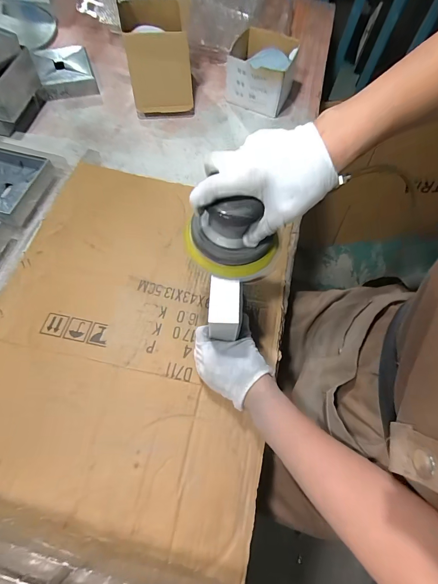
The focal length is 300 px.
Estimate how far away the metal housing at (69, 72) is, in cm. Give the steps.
Edges: (38, 76), (92, 68)
Actual span ~ 13.0 cm
Span in the image = sqrt((92 - 38)**2 + (76 - 68)**2) = 55 px
Depth = focal length * actual span / span in the image = 300 * 13.0 / 55 = 70.9 cm
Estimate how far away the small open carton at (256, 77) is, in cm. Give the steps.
Edges: (273, 31), (246, 109)
Actual span ~ 18.9 cm
Span in the image = sqrt((273 - 246)**2 + (109 - 31)**2) = 83 px
Depth = focal length * actual span / span in the image = 300 * 18.9 / 83 = 68.3 cm
